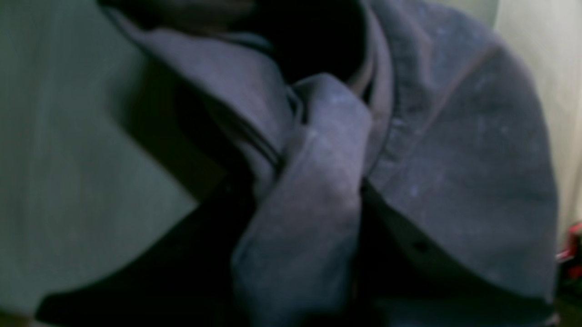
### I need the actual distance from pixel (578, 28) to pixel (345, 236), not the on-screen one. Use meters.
~0.328 meters

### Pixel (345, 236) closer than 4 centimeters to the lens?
No

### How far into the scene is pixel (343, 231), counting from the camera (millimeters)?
~82 millimeters

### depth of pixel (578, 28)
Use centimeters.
~22.6 centimeters

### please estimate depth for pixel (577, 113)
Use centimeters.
~25.3 centimeters

